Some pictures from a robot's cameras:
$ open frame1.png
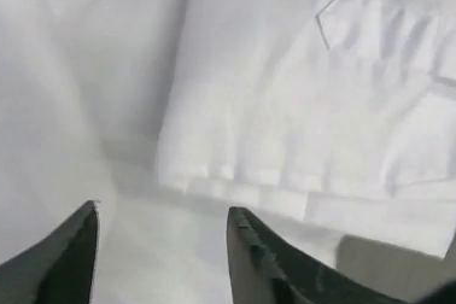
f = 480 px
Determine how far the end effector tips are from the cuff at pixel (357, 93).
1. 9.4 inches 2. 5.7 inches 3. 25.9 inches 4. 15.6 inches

2

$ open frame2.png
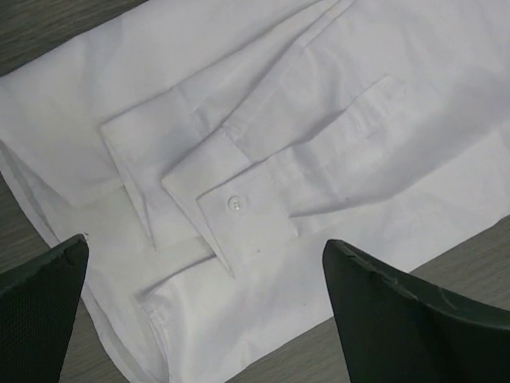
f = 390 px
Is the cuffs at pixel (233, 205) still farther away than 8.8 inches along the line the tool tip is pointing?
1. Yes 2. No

2

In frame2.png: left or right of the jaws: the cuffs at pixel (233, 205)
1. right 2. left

1

